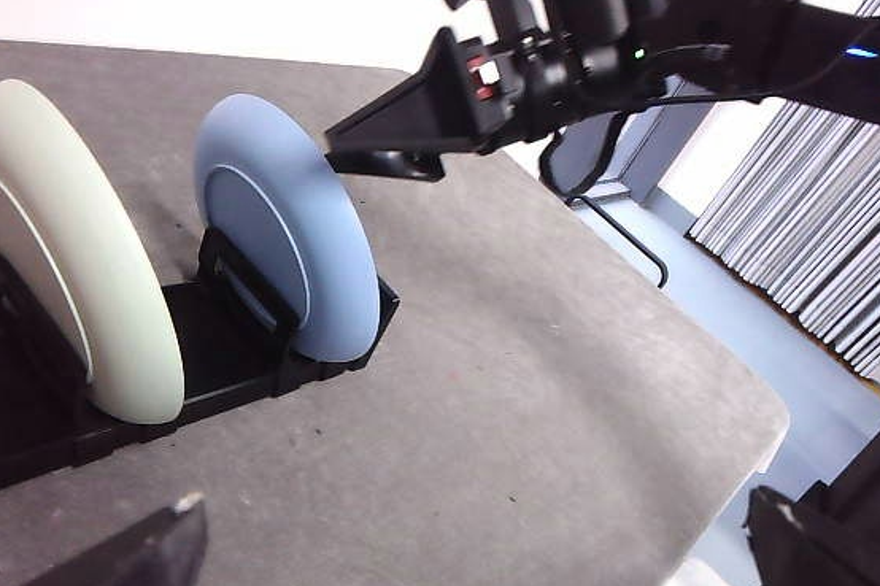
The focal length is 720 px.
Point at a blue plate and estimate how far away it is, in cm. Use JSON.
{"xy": [270, 191], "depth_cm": 43.9}
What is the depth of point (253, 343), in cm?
55.7
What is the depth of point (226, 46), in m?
0.91
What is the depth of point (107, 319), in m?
0.34
